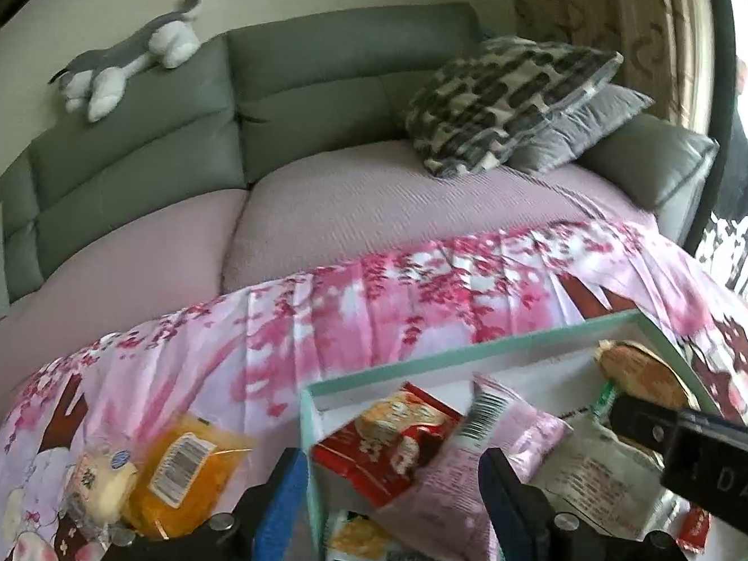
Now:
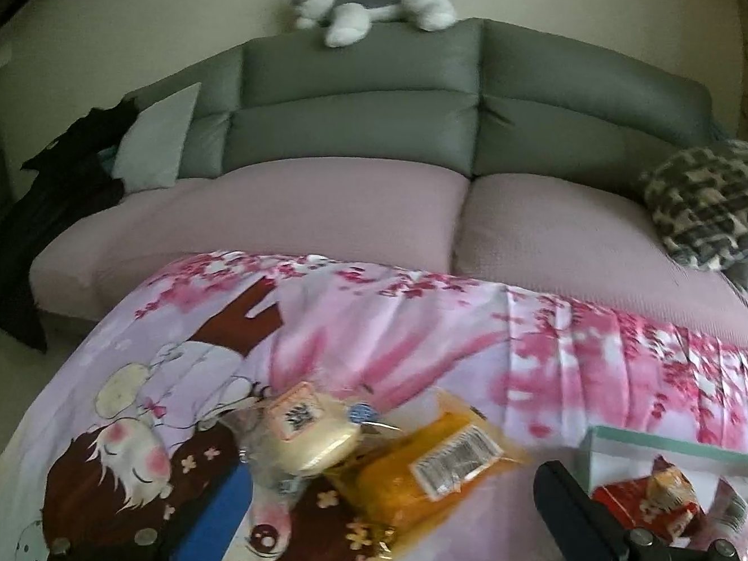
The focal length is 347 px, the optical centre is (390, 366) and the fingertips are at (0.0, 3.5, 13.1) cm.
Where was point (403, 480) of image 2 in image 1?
[149, 498]
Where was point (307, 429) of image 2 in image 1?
[94, 486]
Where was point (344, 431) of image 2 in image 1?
[113, 478]
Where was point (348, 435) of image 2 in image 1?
[117, 479]
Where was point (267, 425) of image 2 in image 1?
[77, 494]
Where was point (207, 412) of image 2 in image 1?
[60, 503]
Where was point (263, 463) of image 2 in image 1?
[86, 524]
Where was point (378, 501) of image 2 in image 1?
[145, 520]
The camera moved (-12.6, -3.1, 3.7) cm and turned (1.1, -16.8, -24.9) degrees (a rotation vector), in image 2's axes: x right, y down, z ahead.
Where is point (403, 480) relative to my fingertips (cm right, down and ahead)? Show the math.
In image 1: (149, 498)
Lens distortion: too large to triangulate
Depth ≈ 17.0 cm
Right of the camera ≈ 0.7 cm
Down from the camera ≈ 5.8 cm
Offset = (right, down, depth) - fingertips = (0.7, 5.8, 17.0) - (0.0, 3.5, 13.1) = (0.7, 2.3, 3.9) cm
Would closing now pinch that exact spot? no
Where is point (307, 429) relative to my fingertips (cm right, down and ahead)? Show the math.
In image 1: (94, 486)
Lens distortion: too large to triangulate
Depth ≈ 18.6 cm
Right of the camera ≈ -4.6 cm
Down from the camera ≈ 3.5 cm
Offset = (right, down, depth) - fingertips = (-4.6, 3.5, 18.6) - (0.0, 3.5, 13.1) = (-4.6, 0.0, 5.5) cm
Would closing now pinch that exact spot? no
